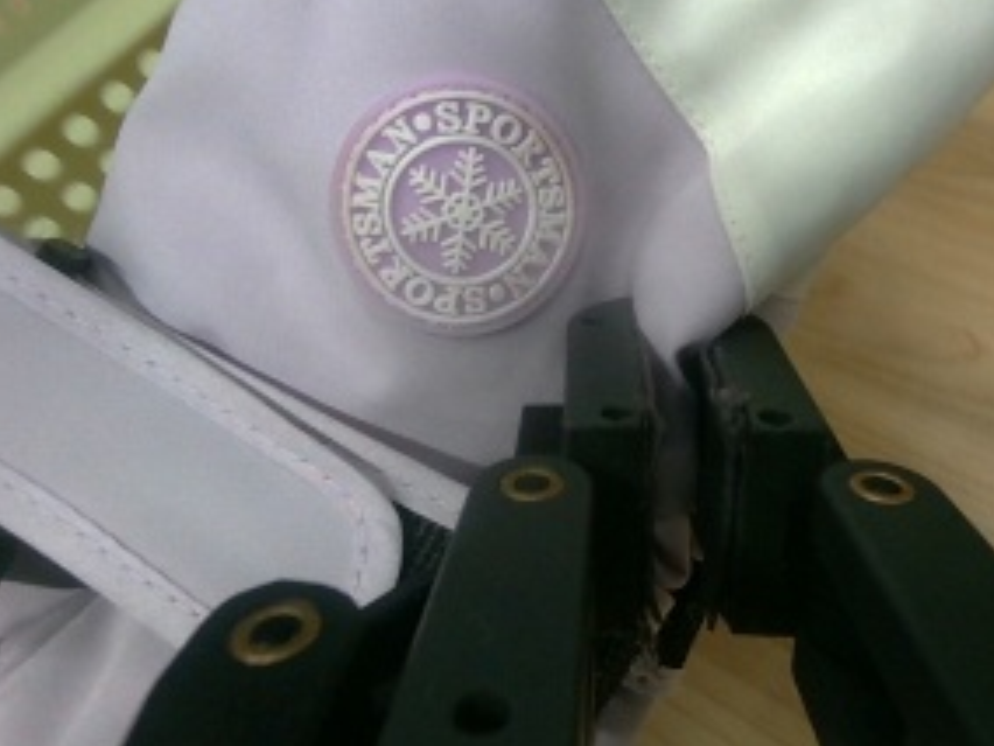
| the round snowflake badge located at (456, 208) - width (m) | 0.029 |
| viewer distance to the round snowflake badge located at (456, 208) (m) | 0.094 |
